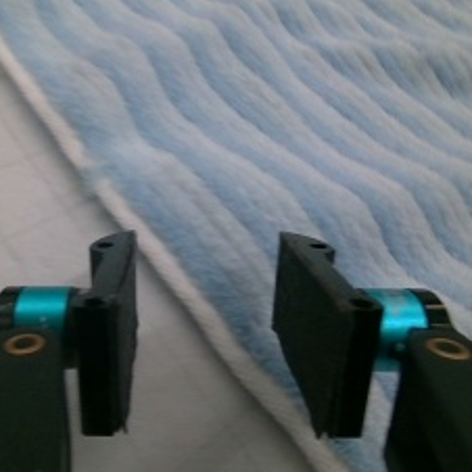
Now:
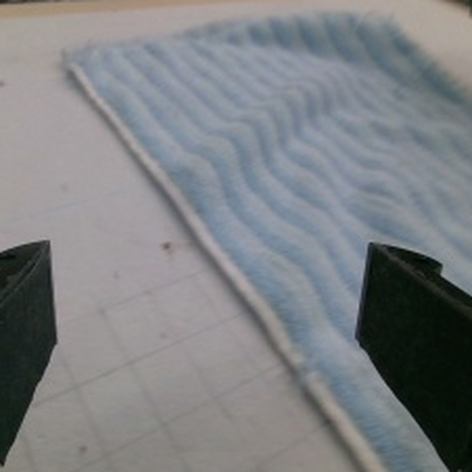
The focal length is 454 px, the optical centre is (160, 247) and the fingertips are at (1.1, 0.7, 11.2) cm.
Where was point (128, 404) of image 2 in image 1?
out of view
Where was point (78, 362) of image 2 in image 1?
out of view
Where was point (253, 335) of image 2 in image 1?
[59, 167]
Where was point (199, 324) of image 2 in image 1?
out of view
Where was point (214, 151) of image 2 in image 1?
out of view
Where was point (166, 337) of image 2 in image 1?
out of view
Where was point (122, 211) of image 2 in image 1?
out of view
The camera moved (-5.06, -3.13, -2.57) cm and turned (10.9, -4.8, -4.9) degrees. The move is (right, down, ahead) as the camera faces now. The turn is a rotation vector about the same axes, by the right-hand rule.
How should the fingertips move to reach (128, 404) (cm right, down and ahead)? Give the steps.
Match in image 1: out of view, so can't triangulate
Depth by eye ≈ 14.3 cm
Right of the camera = (x − centre x) × depth / focal length = (128 − 160) × 14.3 / 454 = -1.0 cm
Down from the camera = (y − centre y) × depth / focal length = (404 − 247) × 14.3 / 454 = 4.9 cm
From the fingertips = (right, down, depth) − fingertips = (-1.0, 4.9, 14.3) − (1.1, 0.7, 11.2) = (-2.1, 4.2, 3.1) cm
Would the fingertips close on that exact spot? no
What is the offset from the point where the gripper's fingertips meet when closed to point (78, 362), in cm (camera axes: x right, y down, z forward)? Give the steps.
Match in image 1: out of view, so can't triangulate
Depth by eye ≈ 15.0 cm
Right of the camera = (x − centre x) × depth / focal length = (78 − 160) × 15.0 / 454 = -2.7 cm
Down from the camera = (y − centre y) × depth / focal length = (362 − 247) × 15.0 / 454 = 3.8 cm
From the fingertips = (right, down, depth) − fingertips = (-2.7, 3.8, 15.0) − (1.1, 0.7, 11.2) = (-3.8, 3.1, 3.8) cm
Would the fingertips close on that exact spot? no
